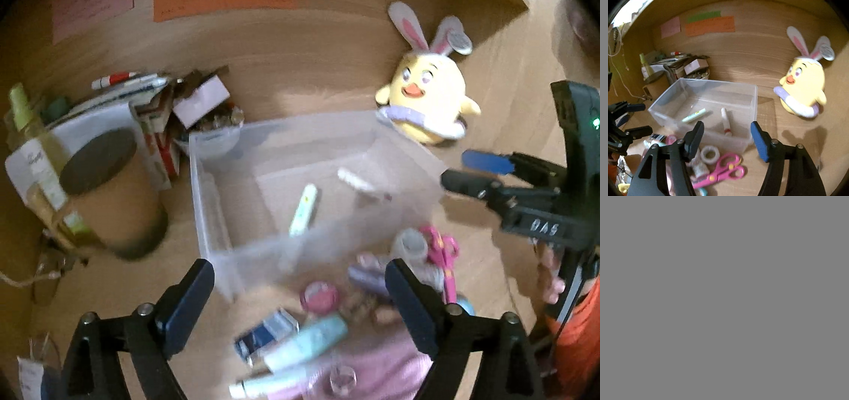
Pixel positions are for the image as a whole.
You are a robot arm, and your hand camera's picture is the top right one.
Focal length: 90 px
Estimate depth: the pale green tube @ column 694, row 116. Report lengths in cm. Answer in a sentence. The pale green tube @ column 694, row 116 appears at a camera distance of 24.4 centimetres.
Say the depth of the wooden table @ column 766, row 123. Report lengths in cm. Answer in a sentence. The wooden table @ column 766, row 123 appears at a camera distance of 23.6 centimetres.
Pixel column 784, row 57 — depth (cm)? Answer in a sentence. Measured from the camera, pixel column 784, row 57 is 25.9 centimetres away.
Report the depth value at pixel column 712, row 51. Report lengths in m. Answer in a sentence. Pixel column 712, row 51 lies at roughly 0.331 metres from the camera.
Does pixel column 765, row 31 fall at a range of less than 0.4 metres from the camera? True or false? true
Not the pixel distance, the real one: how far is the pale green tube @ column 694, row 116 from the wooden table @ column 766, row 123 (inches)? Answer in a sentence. The straight-line distance between the pale green tube @ column 694, row 116 and the wooden table @ column 766, row 123 is 7.9 inches.
